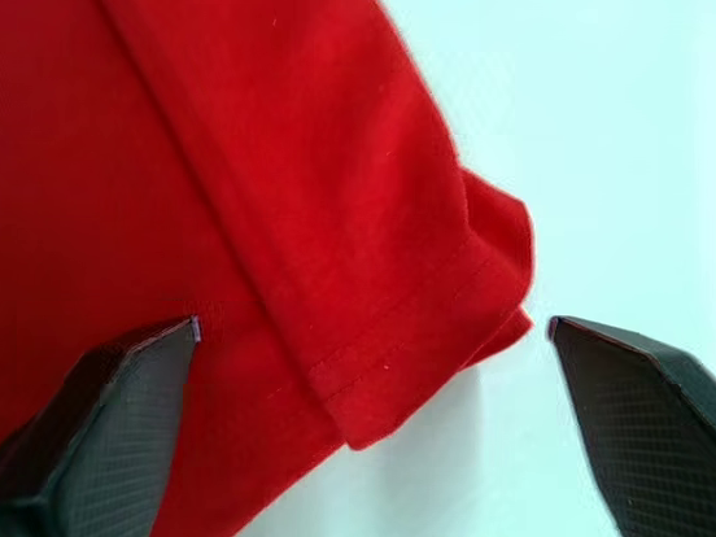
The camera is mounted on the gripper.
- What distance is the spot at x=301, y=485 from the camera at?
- 10.3 cm
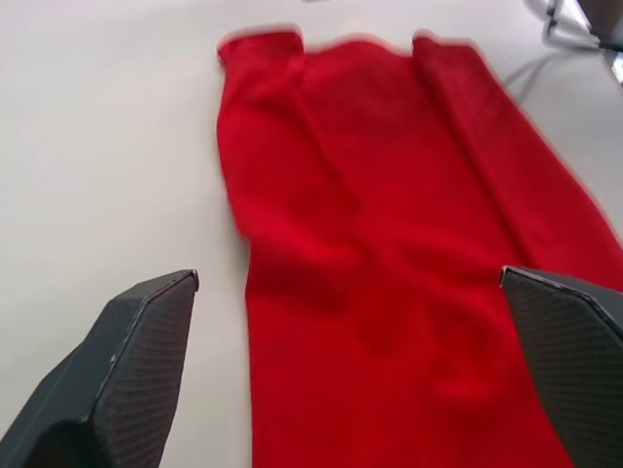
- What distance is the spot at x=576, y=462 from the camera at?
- 7.3 cm
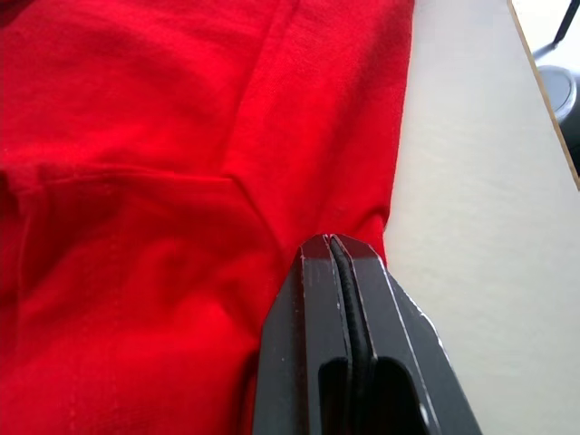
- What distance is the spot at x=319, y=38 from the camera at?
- 12.6 cm
